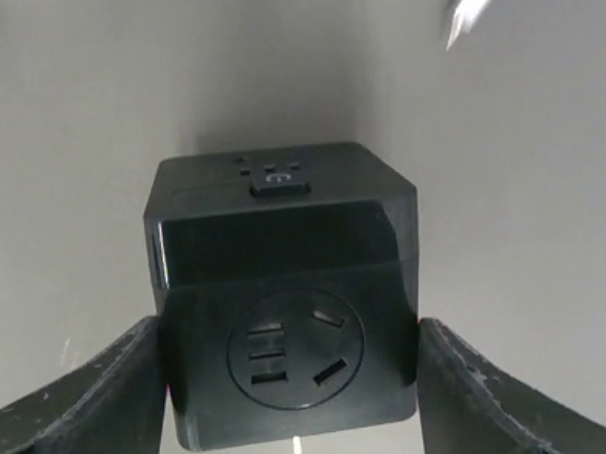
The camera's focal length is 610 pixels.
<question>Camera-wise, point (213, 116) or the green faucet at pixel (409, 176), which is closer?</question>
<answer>No green faucet in view, so I can't say.</answer>
